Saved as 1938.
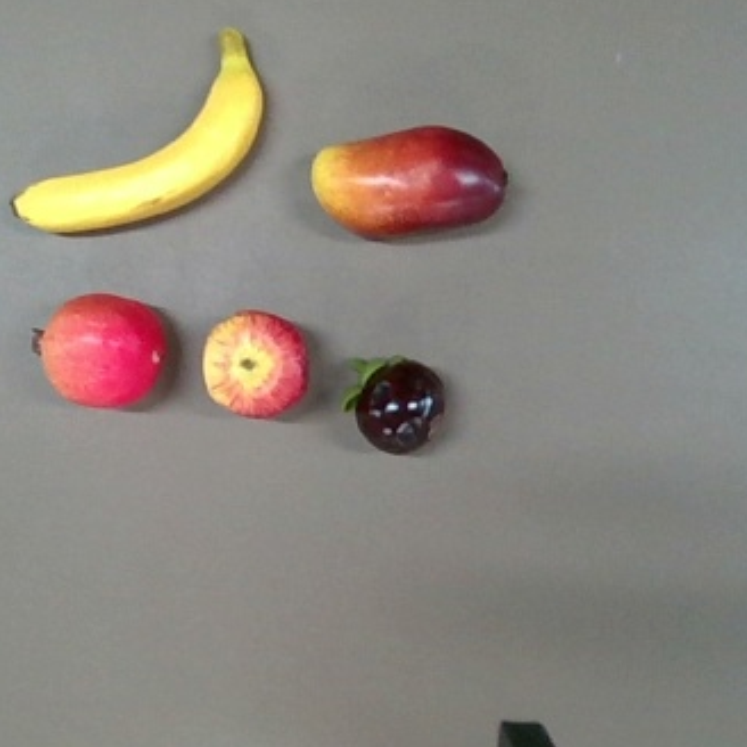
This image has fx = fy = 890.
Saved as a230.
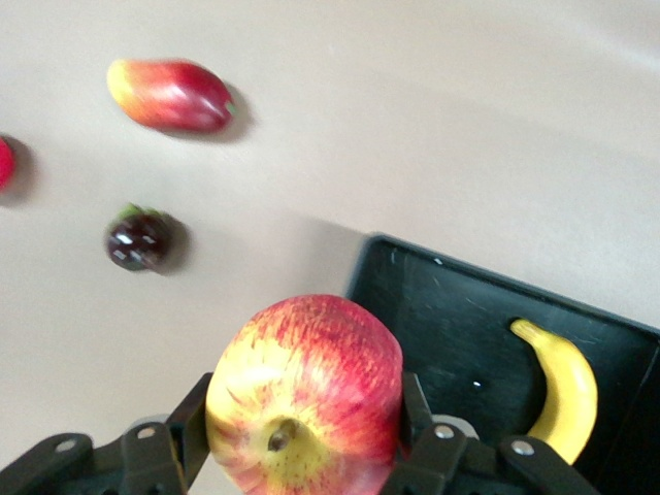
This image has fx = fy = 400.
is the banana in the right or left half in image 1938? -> Left.
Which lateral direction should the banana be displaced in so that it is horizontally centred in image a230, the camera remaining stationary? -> Left.
